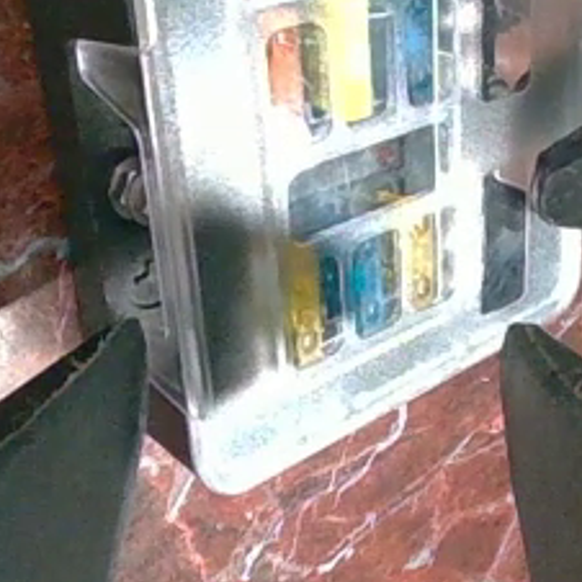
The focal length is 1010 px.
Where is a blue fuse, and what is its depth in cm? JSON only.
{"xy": [372, 271], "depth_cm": 15.6}
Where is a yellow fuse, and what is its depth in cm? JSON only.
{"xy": [343, 9], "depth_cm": 14.0}
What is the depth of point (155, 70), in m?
0.123
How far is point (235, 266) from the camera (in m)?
0.139
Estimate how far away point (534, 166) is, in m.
0.173
